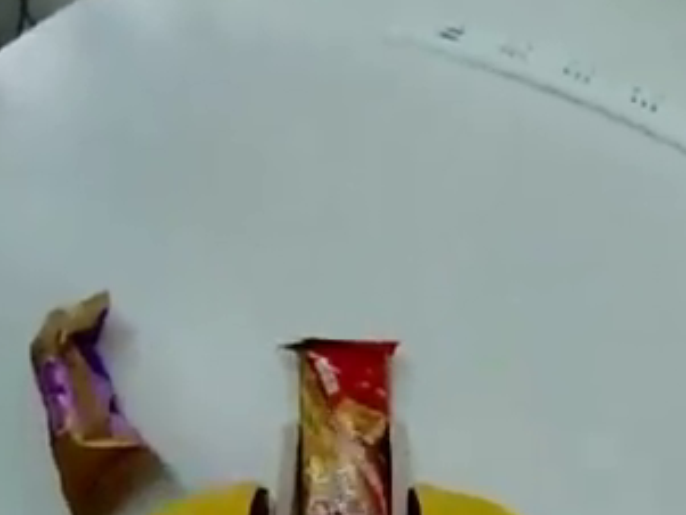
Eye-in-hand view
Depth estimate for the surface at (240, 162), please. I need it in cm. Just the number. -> 22.0
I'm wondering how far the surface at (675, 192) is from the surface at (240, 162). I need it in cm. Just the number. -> 20.3
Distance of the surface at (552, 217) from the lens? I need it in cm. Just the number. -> 17.9
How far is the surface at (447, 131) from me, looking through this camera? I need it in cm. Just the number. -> 21.7
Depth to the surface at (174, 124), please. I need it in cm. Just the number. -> 25.0
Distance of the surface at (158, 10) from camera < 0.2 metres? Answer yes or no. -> No.
